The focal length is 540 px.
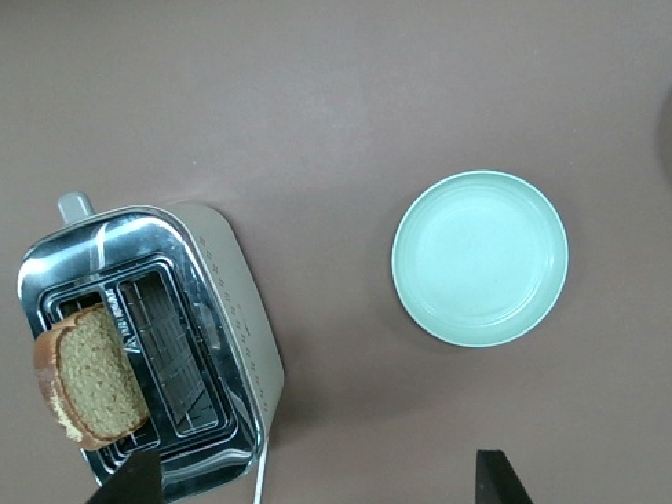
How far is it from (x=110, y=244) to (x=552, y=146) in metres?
0.471

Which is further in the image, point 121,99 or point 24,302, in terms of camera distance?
point 121,99

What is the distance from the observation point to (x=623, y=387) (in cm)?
62.5

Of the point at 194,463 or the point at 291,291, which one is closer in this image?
the point at 194,463

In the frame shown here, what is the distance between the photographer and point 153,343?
1.469 feet

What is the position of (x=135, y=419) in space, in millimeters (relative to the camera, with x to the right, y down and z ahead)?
(-167, 140, 448)

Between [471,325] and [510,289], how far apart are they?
0.199 ft

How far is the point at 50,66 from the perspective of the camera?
594 mm

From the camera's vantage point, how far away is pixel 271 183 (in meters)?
0.605

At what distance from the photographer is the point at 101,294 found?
433mm

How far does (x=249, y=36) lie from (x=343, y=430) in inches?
18.21

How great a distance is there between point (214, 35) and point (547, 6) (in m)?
0.368

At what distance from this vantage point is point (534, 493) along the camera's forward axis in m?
0.640

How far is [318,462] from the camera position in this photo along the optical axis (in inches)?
25.12

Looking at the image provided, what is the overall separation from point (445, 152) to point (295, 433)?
0.372 m

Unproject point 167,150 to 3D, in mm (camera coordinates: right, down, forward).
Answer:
(-188, -113, 602)

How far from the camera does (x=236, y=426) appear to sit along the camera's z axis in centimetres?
44.7

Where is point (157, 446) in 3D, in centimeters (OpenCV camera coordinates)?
(-14.9, 16.3, 44.7)

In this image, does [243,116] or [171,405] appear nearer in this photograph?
[171,405]

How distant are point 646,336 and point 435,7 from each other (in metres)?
0.453

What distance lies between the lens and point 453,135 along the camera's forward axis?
0.597 m
